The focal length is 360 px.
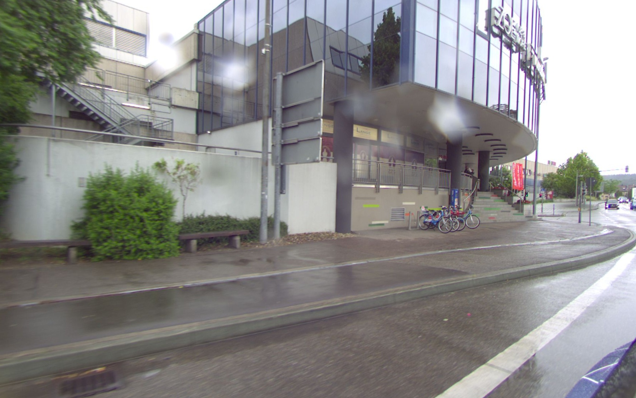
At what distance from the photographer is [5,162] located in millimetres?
7673

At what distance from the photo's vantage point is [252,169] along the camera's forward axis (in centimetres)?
1200

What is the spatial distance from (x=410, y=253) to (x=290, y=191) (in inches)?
180

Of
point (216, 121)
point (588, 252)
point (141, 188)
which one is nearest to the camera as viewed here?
point (141, 188)

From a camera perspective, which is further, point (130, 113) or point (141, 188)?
point (130, 113)

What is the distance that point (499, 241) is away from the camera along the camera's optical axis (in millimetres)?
13106

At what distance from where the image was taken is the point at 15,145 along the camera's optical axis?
793 cm

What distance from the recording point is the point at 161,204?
8578 millimetres

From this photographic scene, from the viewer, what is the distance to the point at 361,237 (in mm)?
12709

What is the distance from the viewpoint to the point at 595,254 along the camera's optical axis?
964 cm

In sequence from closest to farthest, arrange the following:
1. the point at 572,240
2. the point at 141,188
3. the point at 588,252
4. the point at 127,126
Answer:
the point at 141,188 → the point at 588,252 → the point at 572,240 → the point at 127,126

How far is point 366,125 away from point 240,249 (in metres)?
10.7

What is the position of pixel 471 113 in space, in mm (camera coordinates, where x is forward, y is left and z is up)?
(15921, -6664, 3601)

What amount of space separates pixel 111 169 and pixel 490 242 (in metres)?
12.1

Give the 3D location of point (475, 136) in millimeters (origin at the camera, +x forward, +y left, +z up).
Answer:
(22025, -9497, 3637)

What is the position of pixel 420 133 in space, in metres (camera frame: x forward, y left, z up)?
(21.42, -6.02, 3.72)

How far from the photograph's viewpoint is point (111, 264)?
755cm

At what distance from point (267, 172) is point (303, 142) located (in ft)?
6.84

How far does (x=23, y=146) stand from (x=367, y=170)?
37.0 feet

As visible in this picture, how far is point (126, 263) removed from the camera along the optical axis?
7534 mm

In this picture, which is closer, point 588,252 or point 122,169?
point 122,169

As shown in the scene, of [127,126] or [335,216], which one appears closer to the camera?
[335,216]

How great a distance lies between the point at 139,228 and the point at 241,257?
95.5 inches
